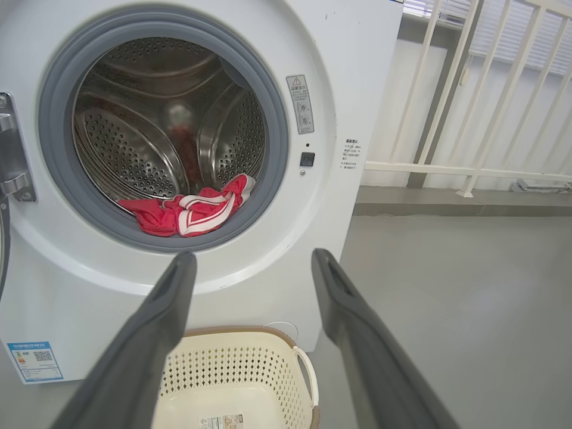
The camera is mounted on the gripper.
The camera is separated from the spot at pixel column 18, row 208 by 0.367 metres.
Looking at the spot at pixel column 180, row 363 and the spot at pixel column 56, row 131, the one further back is the spot at pixel column 180, row 363.
In this image, the depth of the spot at pixel column 515, row 176 is roughly 1.870 metres.
Of the spot at pixel column 315, row 193 and the spot at pixel column 265, row 55, the lower depth value goes to the spot at pixel column 265, row 55.
